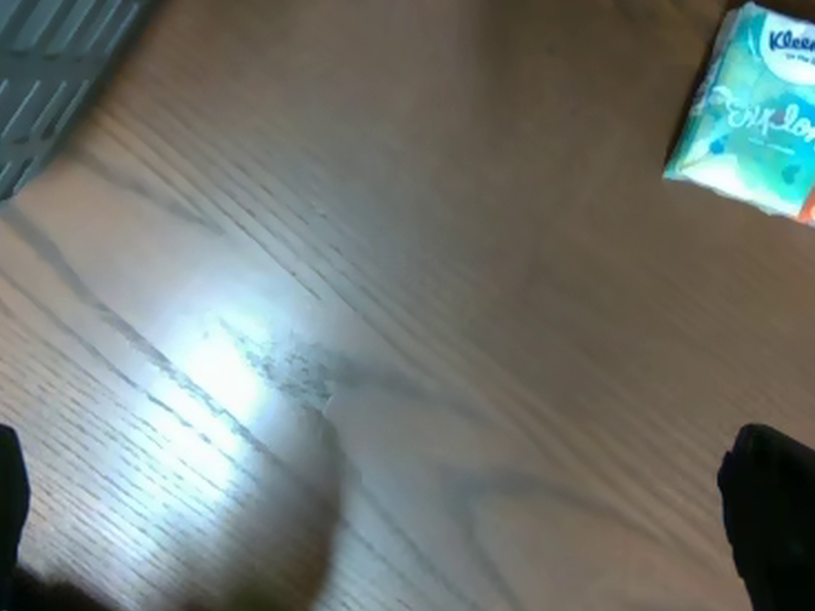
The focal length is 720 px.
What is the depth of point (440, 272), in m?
0.33
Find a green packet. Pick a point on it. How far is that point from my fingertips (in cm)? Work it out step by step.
Where the fingertips would meet: pixel (359, 470), depth ≈ 9.5 cm
Green packet: pixel (785, 72), depth ≈ 28.1 cm
Forward = object depth − fingertip depth = 28.1 − 9.5 = 18.6 cm
Right of the fingertips ≈ 16.5 cm
Down from the fingertips ≈ -9.0 cm
Distance = √(forward² + right² + down²) = √(18.6² + 16.5² + (-9.0)²) = 26.4 cm
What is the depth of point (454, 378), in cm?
33.2
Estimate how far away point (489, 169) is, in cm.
32.1
